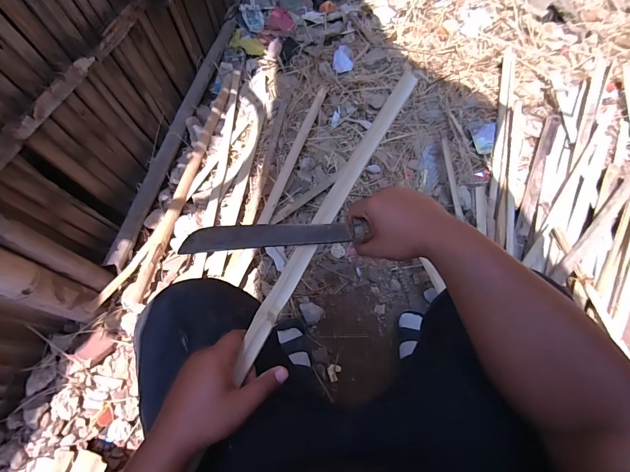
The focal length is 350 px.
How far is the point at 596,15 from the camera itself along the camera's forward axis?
3.867 feet

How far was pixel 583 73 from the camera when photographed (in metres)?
1.05

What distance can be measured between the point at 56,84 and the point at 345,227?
64.7 centimetres

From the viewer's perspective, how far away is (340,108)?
1.08 m

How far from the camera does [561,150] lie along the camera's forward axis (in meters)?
0.93

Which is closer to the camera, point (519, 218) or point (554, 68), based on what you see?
point (519, 218)

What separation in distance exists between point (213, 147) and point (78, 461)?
783 mm

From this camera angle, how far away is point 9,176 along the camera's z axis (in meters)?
0.63

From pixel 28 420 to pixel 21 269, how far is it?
32.4cm

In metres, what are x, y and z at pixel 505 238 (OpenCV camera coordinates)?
(0.454, 0.006, 0.845)

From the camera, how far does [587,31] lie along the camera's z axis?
1.13 meters

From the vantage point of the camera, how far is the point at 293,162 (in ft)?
3.23

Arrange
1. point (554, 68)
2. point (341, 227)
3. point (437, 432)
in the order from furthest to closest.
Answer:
point (554, 68), point (341, 227), point (437, 432)

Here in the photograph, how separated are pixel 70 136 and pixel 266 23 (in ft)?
2.71

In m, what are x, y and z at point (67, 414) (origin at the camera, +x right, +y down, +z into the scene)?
(-0.509, 0.365, 0.729)

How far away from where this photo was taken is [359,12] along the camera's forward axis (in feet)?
4.12

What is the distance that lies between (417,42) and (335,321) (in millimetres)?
970

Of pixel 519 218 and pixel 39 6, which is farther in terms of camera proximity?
pixel 519 218

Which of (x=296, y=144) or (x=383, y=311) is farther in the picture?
(x=296, y=144)

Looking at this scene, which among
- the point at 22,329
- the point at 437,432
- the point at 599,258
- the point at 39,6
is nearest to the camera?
the point at 437,432

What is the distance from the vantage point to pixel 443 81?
1102mm

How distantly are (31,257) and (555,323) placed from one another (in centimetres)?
80.6

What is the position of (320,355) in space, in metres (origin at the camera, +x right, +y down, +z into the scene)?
(0.013, 0.269, 0.800)
